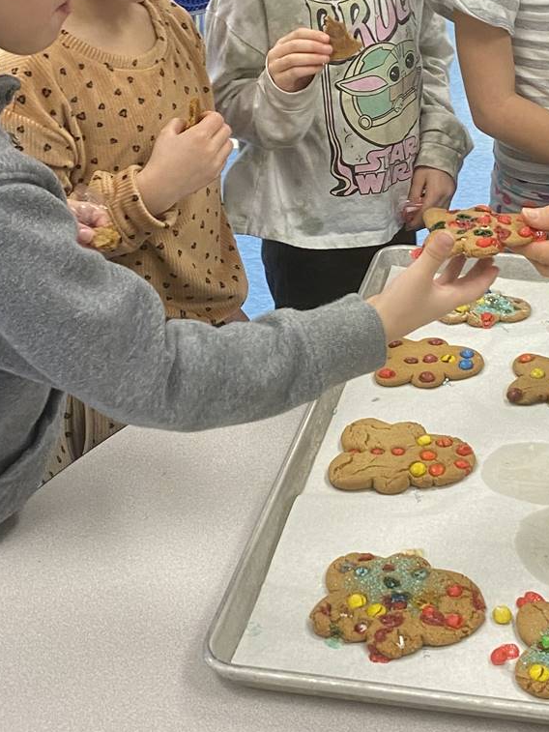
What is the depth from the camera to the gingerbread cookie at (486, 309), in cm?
133.2
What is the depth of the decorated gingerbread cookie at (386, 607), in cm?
93.3
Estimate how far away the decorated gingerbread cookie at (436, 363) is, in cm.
123.9
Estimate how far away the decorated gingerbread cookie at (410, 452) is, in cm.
108.9
